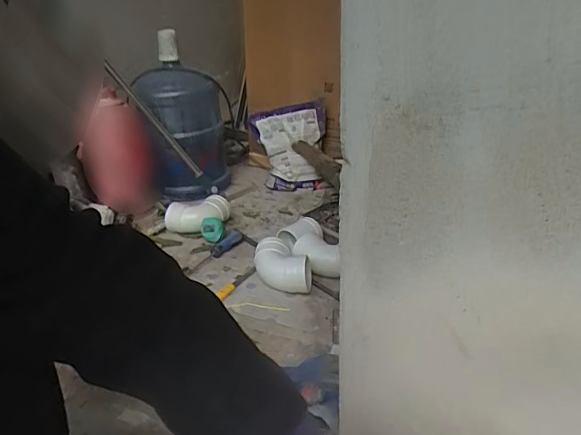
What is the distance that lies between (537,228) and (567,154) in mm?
65

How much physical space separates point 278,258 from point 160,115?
22.52 inches

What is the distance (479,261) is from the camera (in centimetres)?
42.2

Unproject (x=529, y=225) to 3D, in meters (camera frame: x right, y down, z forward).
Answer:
(0.199, 0.006, 0.395)

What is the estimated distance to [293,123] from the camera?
149.2 cm

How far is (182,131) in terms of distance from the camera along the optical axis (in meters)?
1.392

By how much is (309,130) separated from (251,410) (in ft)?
4.134

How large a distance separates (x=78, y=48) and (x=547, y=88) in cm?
129.6

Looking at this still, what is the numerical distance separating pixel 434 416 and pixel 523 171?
29.7 cm

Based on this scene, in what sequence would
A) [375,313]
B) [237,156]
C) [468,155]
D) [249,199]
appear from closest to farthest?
1. [468,155]
2. [375,313]
3. [249,199]
4. [237,156]

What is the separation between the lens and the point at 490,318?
44.7 centimetres

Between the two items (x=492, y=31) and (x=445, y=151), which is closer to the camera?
(x=492, y=31)

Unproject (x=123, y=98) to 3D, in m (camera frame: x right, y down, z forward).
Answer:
(-0.467, -0.333, 1.328)

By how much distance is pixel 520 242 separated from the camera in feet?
1.322

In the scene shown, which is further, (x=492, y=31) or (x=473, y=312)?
(x=473, y=312)

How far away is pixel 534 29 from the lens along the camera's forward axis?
35.1 centimetres

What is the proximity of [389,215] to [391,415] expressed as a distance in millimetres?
260

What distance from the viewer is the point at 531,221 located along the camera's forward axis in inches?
15.48

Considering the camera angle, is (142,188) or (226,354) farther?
(142,188)

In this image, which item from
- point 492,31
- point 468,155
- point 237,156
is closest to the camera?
point 492,31

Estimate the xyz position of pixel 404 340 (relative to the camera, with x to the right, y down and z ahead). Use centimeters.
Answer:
(11.9, 12.9, 49.9)

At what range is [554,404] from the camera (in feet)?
1.490

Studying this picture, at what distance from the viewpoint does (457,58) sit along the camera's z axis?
37.9 cm
